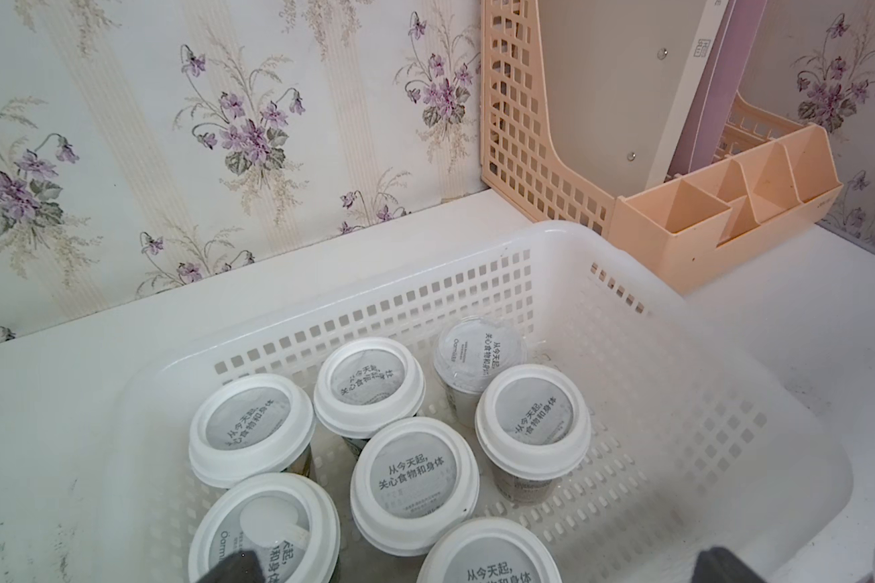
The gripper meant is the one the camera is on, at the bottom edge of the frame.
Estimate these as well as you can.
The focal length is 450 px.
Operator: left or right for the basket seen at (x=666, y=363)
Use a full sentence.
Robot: Relative to the end effector, the basket seen at (x=666, y=363) falls on the right.
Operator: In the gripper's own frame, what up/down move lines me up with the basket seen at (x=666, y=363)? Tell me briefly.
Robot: You'd move 0.089 m down.
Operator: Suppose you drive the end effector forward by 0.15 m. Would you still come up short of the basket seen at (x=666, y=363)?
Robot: Yes.
